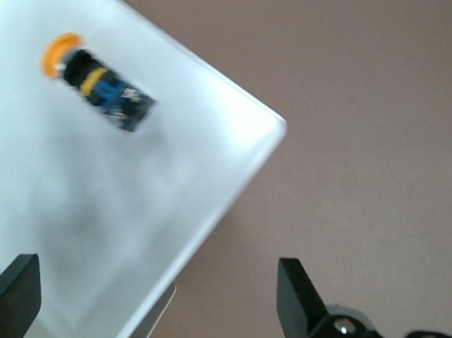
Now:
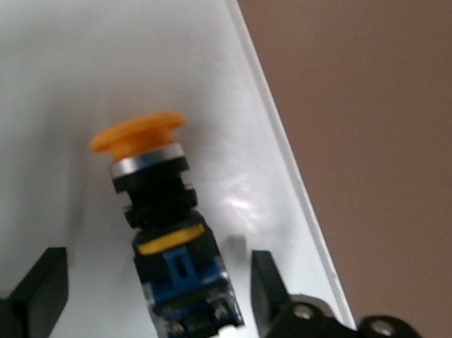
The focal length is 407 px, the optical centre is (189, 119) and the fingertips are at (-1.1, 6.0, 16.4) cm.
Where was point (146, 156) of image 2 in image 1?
[64, 55]
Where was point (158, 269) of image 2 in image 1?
[97, 96]
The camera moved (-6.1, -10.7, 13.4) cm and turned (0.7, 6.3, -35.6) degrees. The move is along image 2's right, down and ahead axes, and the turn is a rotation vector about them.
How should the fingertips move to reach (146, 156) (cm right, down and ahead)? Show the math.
Match in image 1: (64, 55)
Lens distortion: small
With the camera's turn undone = (64, 55) rotated by (-0.7, -6.3, 35.6) degrees = (79, -19)
Shift in y = -19 − 156 = -175 px
Pixels from centre = -19 − 119 = -138 px
Depth = (focal length × move down − pixels from centre × move ahead) / shift = (407 × (-10.7) − (-138) × 13.4) / (-175) = (-4354.9 − (-1849.2)) / (-175) = -2505.7 / (-175) = 14.3 cm
Right of the camera = (x − centre x) × depth / focal length = (146 − 189) × 14.3 / 407 = -1.5 cm
Down from the camera = (y − centre y) × depth / focal length = (156 − 119) × 14.3 / 407 = 1.3 cm
Offset = (right, down, depth) − fingertips = (-1.5, 1.3, 14.3) − (-1.1, 6.0, 16.4) = (-0.4, -4.7, -2.1) cm
Would the fingertips close on that exact spot? no
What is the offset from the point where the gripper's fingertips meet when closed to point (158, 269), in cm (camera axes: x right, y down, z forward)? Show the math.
Match in image 1: (97, 96)
Lens distortion: small
With the camera's turn undone = (97, 96) rotated by (-0.7, -6.3, 35.6) degrees = (82, 36)
Shift in y = 36 − 269 = -233 px
Pixels from centre = 36 − 119 = -83 px
Depth = (focal length × move down − pixels from centre × move ahead) / shift = (407 × (-10.7) − (-83) × 13.4) / (-233) = (-4354.9 − (-1112.2)) / (-233) = -3242.7 / (-233) = 13.9 cm
Right of the camera = (x − centre x) × depth / focal length = (158 − 189) × 13.9 / 407 = -1.1 cm
Down from the camera = (y − centre y) × depth / focal length = (269 − 119) × 13.9 / 407 = 5.1 cm
Offset = (right, down, depth) − fingertips = (-1.1, 5.1, 13.9) − (-1.1, 6.0, 16.4) = (0.0, -0.9, -2.5) cm
Would the fingertips close on that exact spot? maybe
